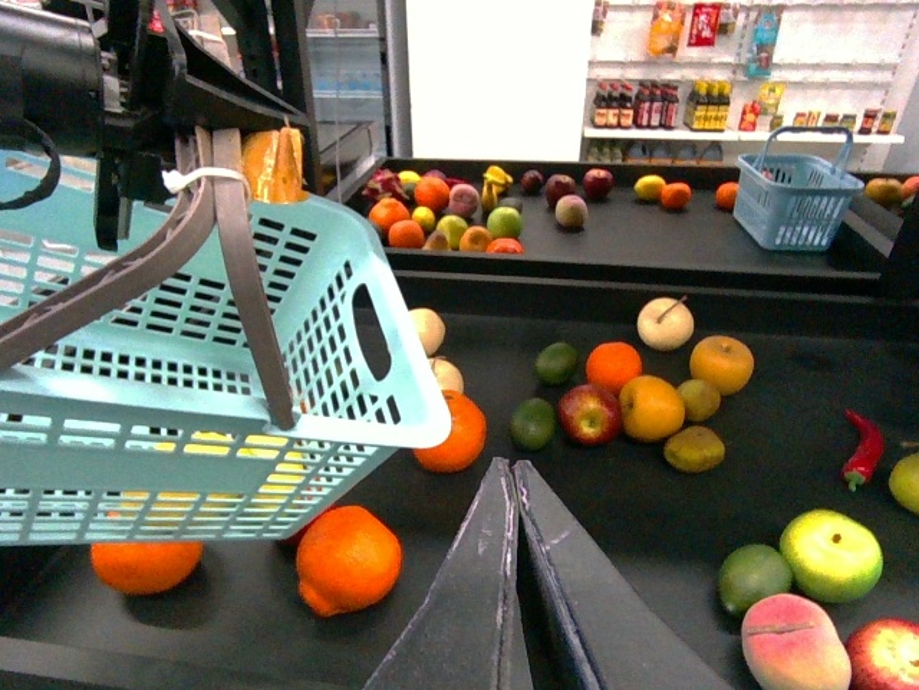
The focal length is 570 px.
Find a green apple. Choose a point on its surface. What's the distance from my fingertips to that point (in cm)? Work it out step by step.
Where the fingertips would meet: at (505, 480), depth ≈ 10.0 cm
Green apple: at (834, 557), depth ≈ 55.4 cm
Ahead = object depth − fingertip depth = 55.4 − 10.0 = 45.4 cm
Right of the fingertips ≈ 35.9 cm
Down from the fingertips ≈ 17.8 cm
Distance = √(ahead² + right² + down²) = √(45.4² + 35.9² + 17.8²) = 60.6 cm
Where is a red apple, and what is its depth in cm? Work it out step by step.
Position in the image: (589, 408)
Edges: (557, 414), (621, 414)
Span in the image = 621 − 557 = 64 px
True span ≈ 8.1 cm
Distance = focal length × true span ÷ span in the image = 570 × 8.1 ÷ 64 = 72.1 cm
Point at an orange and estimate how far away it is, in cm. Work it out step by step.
Position in the image: (349, 554)
Edges: (296, 566), (401, 553)
Span in the image = √((401 − 296)² + (566 − 553)²) = 106 px
True span ≈ 9.8 cm
Distance = focal length × true span ÷ span in the image = 570 × 9.8 ÷ 106 = 52.7 cm
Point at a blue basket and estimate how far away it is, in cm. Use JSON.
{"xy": [793, 197], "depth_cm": 146.1}
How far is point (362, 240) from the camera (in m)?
0.521
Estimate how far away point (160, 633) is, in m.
0.529
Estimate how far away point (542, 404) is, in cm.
76.6
